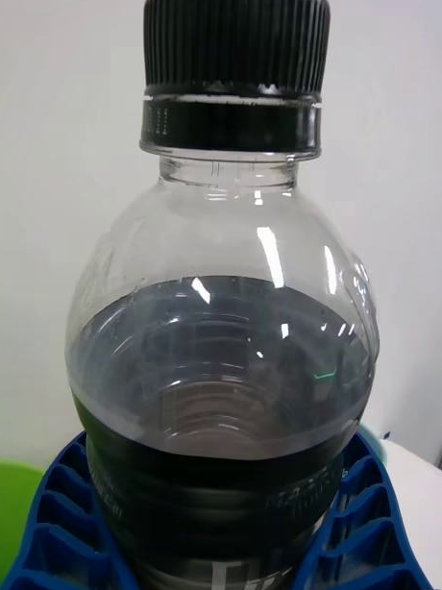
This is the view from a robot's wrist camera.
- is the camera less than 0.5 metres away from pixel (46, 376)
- yes
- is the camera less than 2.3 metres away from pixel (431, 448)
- yes
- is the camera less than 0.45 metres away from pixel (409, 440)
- no
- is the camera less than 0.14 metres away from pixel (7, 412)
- no
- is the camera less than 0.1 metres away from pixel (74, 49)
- no
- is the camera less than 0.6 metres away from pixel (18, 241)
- yes
